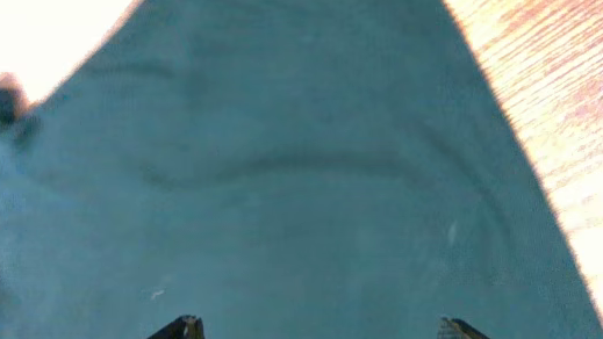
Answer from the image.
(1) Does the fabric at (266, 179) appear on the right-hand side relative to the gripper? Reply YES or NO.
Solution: NO
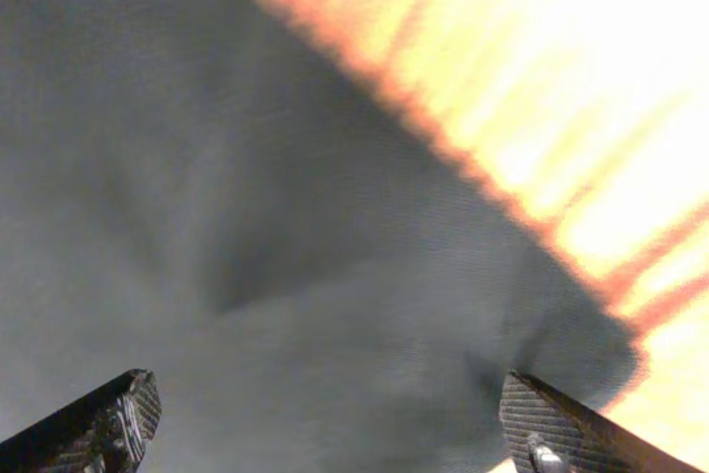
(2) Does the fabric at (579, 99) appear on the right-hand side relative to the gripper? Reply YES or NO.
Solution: YES
